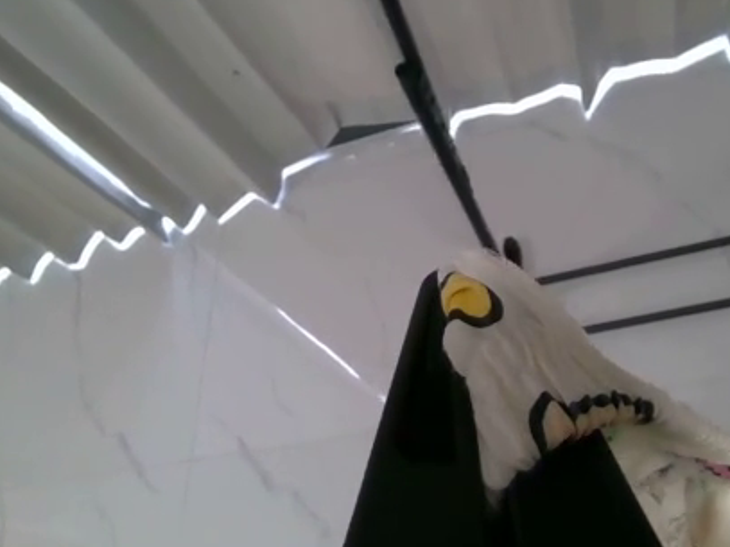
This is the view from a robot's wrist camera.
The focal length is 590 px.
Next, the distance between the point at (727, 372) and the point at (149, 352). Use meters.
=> 1.45m
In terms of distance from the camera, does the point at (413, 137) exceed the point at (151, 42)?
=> yes
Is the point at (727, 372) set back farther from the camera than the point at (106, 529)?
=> no
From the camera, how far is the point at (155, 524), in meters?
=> 1.41m
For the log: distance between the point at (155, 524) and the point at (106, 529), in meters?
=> 0.14m
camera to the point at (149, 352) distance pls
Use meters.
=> 1.70m
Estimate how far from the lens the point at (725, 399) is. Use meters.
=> 1.05m
